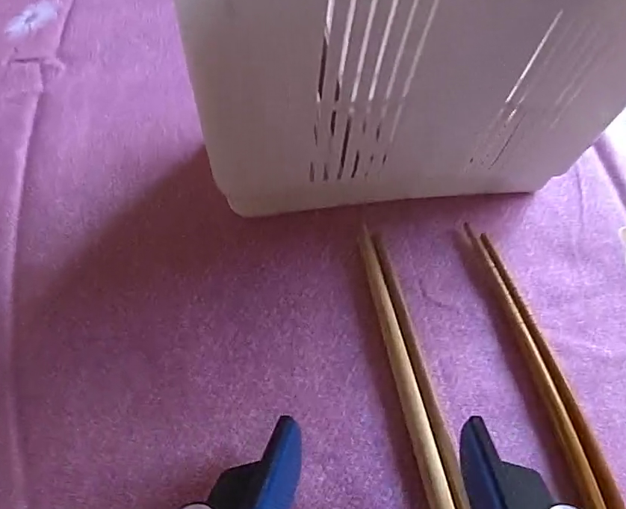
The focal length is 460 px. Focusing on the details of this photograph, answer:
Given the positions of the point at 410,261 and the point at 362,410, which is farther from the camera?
the point at 410,261

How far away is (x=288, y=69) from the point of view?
101 mm

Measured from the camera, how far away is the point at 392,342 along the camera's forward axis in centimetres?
14.6

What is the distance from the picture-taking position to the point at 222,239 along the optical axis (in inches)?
6.42

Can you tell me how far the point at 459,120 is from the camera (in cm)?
12.6

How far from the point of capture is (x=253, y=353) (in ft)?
0.478

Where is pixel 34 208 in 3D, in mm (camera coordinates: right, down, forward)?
(-117, -23, 168)

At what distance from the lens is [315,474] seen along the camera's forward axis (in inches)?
5.11

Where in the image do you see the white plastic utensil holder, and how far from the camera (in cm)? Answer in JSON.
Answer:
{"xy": [423, 20], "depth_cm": 9.0}

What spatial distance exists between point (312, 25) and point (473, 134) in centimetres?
6.7

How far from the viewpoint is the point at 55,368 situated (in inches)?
5.54

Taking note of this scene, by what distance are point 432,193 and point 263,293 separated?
0.235 feet

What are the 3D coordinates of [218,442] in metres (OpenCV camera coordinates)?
(-0.031, 0.057, 0.133)

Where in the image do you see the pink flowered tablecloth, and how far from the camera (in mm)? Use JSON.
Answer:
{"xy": [87, 274], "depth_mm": 156}

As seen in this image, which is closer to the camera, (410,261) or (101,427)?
(101,427)

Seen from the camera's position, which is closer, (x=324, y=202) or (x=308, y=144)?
(x=308, y=144)

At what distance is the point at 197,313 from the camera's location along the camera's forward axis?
0.151 meters

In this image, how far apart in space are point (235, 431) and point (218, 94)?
0.321 feet

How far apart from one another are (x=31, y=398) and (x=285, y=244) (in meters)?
0.109
